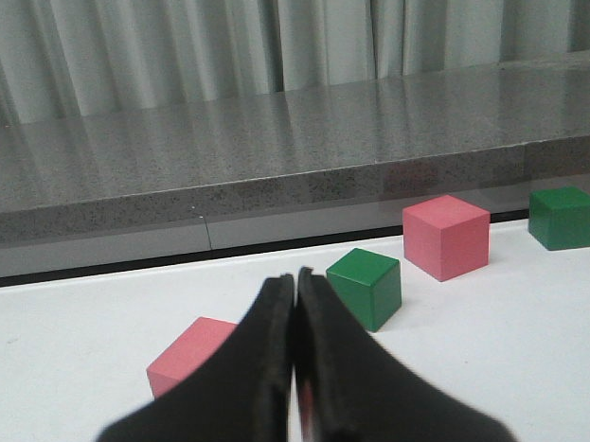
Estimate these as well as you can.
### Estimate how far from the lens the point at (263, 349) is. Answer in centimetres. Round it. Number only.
8

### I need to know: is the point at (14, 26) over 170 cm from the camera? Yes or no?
no

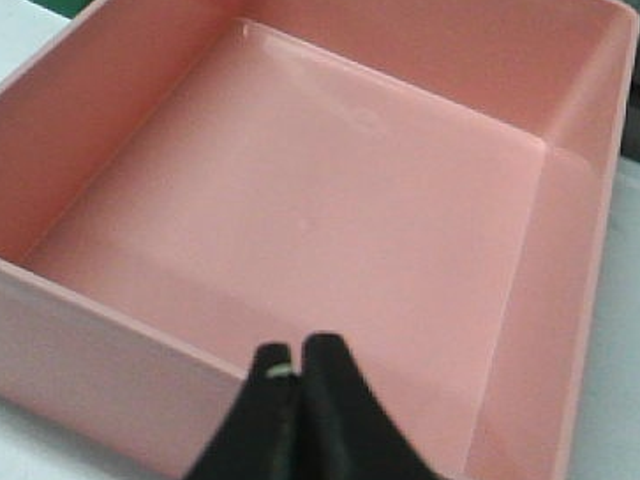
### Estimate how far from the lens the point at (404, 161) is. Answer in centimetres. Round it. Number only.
50

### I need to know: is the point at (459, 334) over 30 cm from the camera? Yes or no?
yes

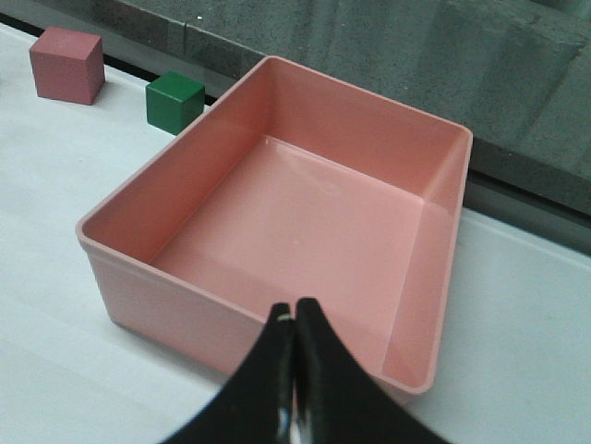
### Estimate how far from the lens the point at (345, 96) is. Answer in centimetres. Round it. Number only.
50

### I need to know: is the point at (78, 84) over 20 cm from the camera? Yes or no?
yes

